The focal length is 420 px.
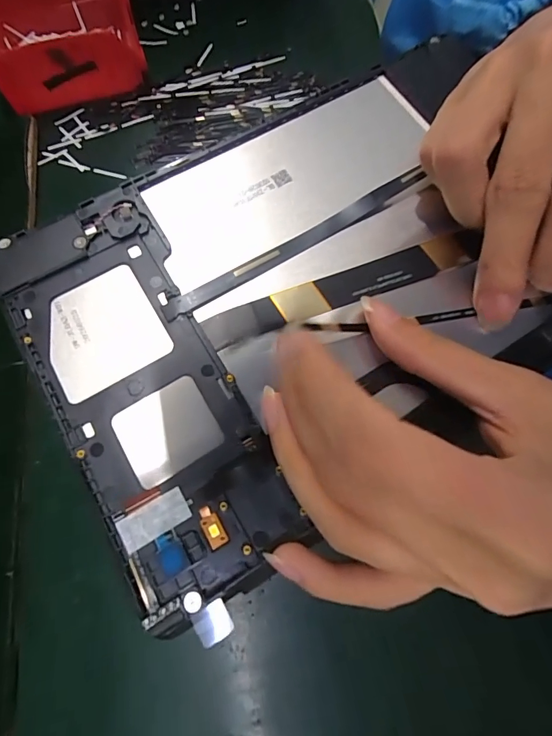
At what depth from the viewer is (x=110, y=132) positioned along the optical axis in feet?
1.173

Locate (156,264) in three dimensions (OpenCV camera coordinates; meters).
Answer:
(-0.048, -0.043, 0.156)

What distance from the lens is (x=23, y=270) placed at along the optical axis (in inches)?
5.81

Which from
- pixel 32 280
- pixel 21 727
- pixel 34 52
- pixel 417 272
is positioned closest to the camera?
pixel 32 280

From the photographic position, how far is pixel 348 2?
414 mm

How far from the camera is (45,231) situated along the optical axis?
152 millimetres

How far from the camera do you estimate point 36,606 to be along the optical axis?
28.2 centimetres

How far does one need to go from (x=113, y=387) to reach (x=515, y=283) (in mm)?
146

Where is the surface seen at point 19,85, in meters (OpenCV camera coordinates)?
(-0.232, -0.257, 0.320)

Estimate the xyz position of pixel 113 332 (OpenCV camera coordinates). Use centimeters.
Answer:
(-6.2, -1.5, 15.1)

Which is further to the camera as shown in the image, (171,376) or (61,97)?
(61,97)

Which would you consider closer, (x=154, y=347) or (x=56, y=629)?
(x=154, y=347)

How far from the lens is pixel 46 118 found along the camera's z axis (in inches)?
13.89

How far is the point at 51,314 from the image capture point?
14.9cm

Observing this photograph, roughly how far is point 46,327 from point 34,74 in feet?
1.071

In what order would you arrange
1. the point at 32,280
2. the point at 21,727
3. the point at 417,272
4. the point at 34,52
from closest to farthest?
the point at 32,280 → the point at 417,272 → the point at 21,727 → the point at 34,52

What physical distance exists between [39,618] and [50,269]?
246 millimetres

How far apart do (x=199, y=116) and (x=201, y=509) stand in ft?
1.207

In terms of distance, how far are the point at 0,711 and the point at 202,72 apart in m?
0.524

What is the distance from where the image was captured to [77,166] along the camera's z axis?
34.9 centimetres

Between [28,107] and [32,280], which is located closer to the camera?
[32,280]

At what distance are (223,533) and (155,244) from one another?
0.107 meters

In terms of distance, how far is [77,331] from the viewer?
149 millimetres
